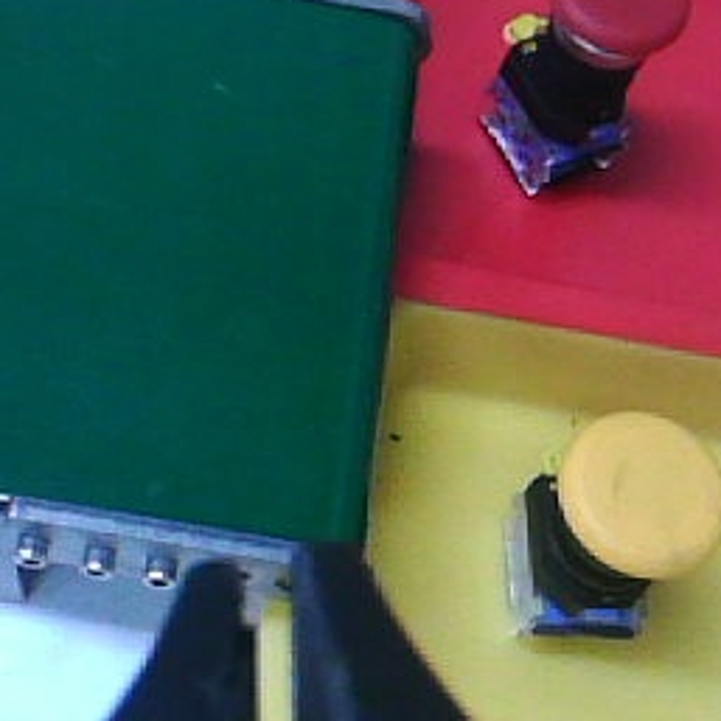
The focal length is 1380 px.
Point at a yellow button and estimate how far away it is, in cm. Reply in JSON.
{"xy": [641, 486], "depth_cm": 30.8}
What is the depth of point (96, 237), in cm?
33.0
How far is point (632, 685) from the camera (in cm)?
35.9
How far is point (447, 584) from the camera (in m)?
0.369
